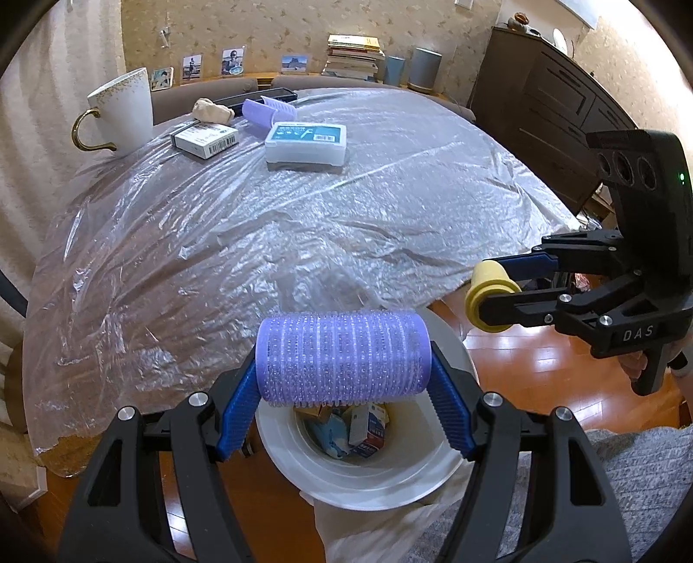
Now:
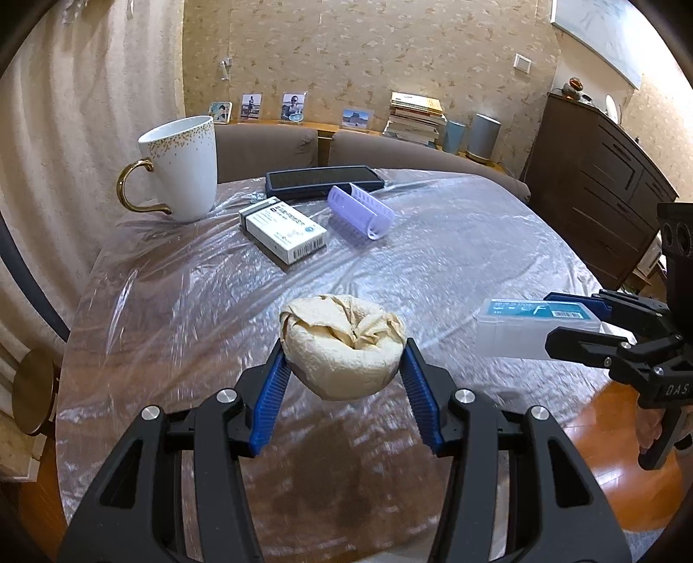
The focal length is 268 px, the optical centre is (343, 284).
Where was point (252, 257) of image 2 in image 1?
[179, 162]
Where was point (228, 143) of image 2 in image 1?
[172, 103]
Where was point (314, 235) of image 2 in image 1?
[226, 134]
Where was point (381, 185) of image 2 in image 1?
[295, 97]
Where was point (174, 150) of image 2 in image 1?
[116, 95]
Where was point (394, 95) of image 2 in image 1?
[331, 37]
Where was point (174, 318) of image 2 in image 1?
[115, 213]
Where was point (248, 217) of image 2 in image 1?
[176, 135]
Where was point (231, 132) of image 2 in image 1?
[174, 94]
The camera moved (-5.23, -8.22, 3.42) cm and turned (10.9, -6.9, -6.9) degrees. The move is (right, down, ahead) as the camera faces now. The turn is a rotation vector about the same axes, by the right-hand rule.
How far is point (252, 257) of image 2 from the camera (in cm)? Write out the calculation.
In image 1: (179, 162)
Lens distortion: too large to triangulate
Depth ≈ 24.3 cm
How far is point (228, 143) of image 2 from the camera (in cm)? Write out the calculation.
In image 1: (172, 103)
Lens distortion: too large to triangulate
Depth ≈ 108.8 cm
